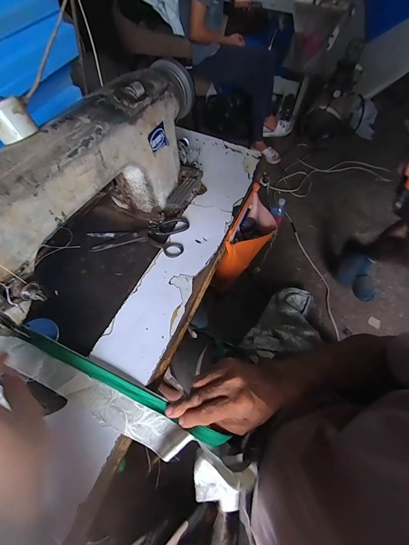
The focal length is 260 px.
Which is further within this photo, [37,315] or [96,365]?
[37,315]

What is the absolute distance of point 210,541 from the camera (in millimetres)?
413

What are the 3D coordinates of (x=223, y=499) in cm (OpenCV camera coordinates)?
(3.2, 38.9, 43.9)

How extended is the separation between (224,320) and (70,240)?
87.6 cm

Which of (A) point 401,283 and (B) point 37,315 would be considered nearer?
(B) point 37,315

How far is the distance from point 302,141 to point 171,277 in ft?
6.738

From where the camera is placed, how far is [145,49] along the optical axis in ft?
4.571

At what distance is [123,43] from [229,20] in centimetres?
77.3

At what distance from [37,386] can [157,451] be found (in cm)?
18.1

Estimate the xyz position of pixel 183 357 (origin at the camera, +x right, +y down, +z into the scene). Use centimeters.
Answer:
(-4.4, 17.9, 53.9)

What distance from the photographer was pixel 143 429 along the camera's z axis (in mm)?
329

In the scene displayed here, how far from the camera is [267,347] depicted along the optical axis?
103.1 cm

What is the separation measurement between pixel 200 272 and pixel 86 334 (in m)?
0.209

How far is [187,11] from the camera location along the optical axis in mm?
1296

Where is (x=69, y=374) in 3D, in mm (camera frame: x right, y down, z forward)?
(-185, 140, 352)

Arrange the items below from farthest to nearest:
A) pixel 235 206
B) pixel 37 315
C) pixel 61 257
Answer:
pixel 235 206
pixel 61 257
pixel 37 315

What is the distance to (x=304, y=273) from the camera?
141.5cm

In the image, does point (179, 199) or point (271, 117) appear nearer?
point (179, 199)

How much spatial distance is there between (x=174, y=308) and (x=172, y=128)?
30.7 cm

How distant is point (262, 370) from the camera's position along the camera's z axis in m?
0.361

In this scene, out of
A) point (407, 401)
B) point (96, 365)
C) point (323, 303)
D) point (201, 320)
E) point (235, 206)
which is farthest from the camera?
point (323, 303)

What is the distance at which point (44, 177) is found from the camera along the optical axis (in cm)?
25.7

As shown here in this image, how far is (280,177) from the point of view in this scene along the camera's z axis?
1.790 m
